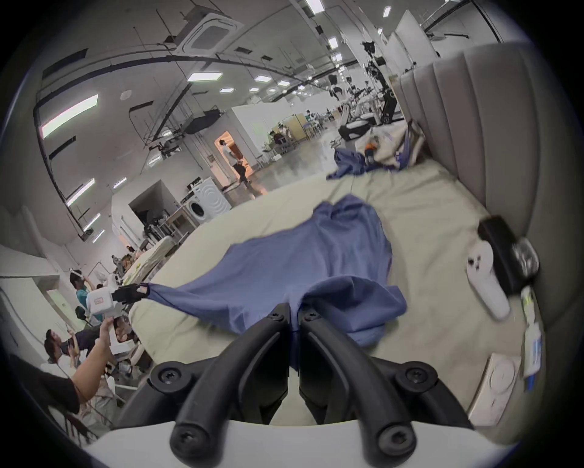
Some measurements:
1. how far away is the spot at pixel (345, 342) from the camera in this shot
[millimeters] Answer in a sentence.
The spot at pixel (345, 342) sits 66 millimeters from the camera.
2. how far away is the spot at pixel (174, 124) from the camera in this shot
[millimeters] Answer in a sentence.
The spot at pixel (174, 124) sits 5441 millimeters from the camera.
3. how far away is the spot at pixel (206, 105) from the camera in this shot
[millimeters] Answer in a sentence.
The spot at pixel (206, 105) sits 5522 millimeters from the camera.
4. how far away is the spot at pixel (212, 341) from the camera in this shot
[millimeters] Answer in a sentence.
The spot at pixel (212, 341) sits 363 millimeters from the camera.
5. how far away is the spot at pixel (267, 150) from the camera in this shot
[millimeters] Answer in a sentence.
The spot at pixel (267, 150) sits 6499 millimeters from the camera.
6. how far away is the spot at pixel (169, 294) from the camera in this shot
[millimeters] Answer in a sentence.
The spot at pixel (169, 294) sits 358 millimeters from the camera.
